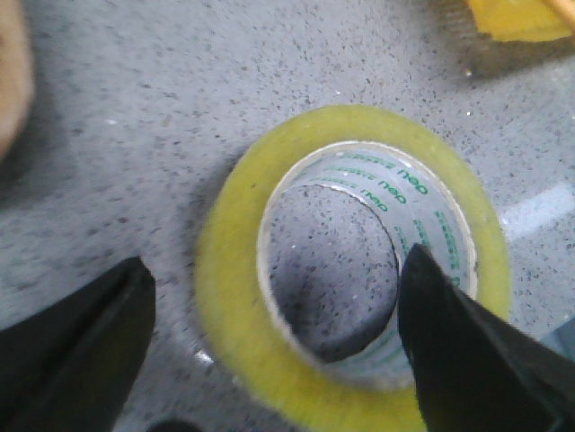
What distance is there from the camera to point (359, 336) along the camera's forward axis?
18.9 centimetres

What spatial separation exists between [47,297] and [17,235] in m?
0.03

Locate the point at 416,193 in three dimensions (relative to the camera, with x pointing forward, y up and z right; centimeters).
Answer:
(17.4, 0.1, 5.1)

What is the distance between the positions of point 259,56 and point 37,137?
10.3cm

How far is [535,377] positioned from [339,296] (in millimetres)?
124

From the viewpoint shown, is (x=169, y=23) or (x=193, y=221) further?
(x=169, y=23)

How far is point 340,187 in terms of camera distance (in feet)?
0.66

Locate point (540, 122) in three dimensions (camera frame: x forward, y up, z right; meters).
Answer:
(0.261, 0.043, 0.148)

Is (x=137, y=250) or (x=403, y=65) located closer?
(x=137, y=250)

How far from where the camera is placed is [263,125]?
0.667 ft

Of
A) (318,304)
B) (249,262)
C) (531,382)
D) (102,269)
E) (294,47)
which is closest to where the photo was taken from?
(531,382)

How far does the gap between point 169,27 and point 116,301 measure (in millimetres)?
152

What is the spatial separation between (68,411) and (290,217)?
0.13 m

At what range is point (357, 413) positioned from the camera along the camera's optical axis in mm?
130

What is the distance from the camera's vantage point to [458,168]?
170 mm

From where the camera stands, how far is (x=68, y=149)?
17.4 centimetres

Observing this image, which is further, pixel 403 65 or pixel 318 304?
pixel 403 65

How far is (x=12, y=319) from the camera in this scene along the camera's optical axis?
0.15 meters

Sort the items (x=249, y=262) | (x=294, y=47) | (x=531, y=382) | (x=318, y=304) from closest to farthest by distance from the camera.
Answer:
(x=531, y=382) < (x=249, y=262) < (x=318, y=304) < (x=294, y=47)

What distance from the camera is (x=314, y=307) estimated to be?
0.611 ft

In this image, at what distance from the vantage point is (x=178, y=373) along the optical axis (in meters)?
0.16

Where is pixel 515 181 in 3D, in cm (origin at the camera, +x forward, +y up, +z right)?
(24.2, 0.8, 12.4)

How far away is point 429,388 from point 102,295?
72 millimetres
